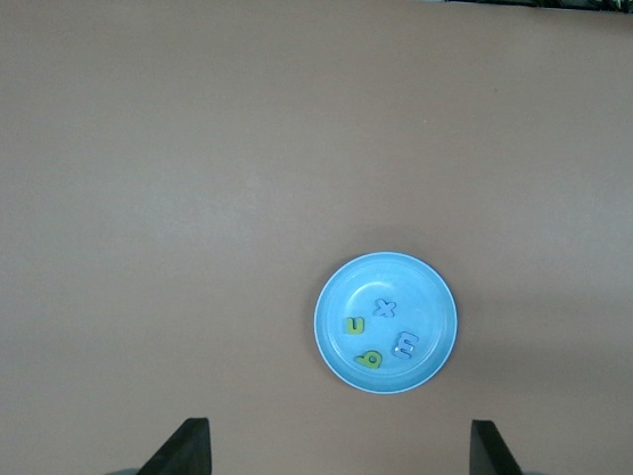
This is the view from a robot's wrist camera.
measured depth of the blue plate (millimetres)	637
the blue plate breadth (millimetres)	201
